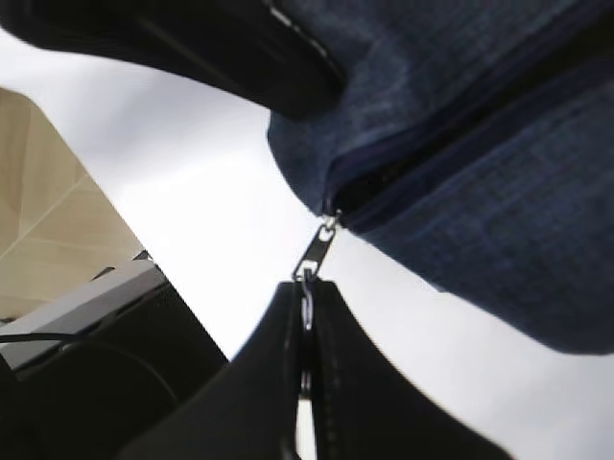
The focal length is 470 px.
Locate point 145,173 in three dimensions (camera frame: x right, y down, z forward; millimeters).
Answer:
(-108, -26, 311)

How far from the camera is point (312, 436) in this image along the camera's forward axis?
0.28 m

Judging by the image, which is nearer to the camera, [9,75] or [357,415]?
[357,415]

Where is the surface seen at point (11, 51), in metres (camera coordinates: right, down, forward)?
(-0.211, -0.115, 0.336)

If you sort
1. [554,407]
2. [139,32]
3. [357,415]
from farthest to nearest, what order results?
[554,407]
[139,32]
[357,415]

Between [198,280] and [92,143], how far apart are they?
0.389 feet

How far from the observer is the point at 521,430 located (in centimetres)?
25.6

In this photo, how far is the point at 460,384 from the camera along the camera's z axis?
0.866ft

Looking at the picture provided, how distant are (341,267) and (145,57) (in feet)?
0.57

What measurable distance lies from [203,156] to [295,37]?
181 mm

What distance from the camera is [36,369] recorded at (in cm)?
63.1

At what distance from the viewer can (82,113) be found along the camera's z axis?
12.66 inches

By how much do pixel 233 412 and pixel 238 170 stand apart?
24.0 cm

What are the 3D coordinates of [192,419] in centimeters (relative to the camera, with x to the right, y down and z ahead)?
(-1.6, 2.8, 6.5)

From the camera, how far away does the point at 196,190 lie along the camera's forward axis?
303 mm

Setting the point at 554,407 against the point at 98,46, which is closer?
the point at 98,46

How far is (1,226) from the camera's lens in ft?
4.54

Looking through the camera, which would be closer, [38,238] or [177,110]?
[177,110]

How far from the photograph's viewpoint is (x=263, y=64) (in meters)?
0.14

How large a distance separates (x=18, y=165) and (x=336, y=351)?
61.11 inches

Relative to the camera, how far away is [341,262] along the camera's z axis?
0.28 m

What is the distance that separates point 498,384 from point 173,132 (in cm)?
24.6

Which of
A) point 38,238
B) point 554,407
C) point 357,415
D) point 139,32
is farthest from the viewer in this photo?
point 38,238
